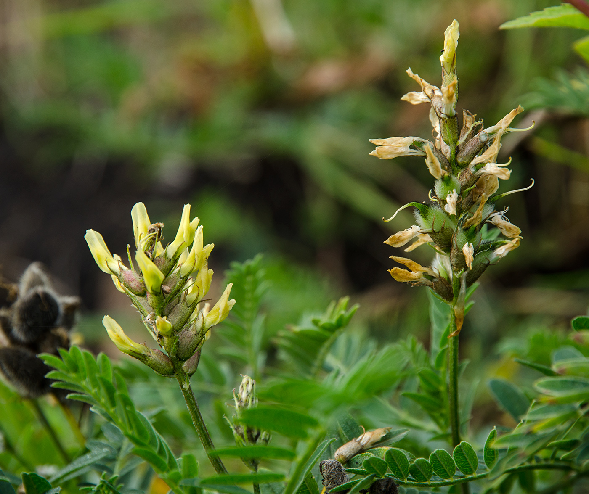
nearer item, the hairy stem at (453, 383) vs the green leaflet at (279, 421)	The green leaflet.
distance between the hairy stem at (453, 383) and the green leaf in background at (242, 479)	49 mm.
farther target (the spot at (33, 281), the drooping dried petal at (395, 147))	The spot at (33, 281).
the green leaf in background at (242, 479) depth from viewpoint	140 mm.
distance the flower cluster at (453, 187) to the green leaflet at (279, 421)	57 mm.
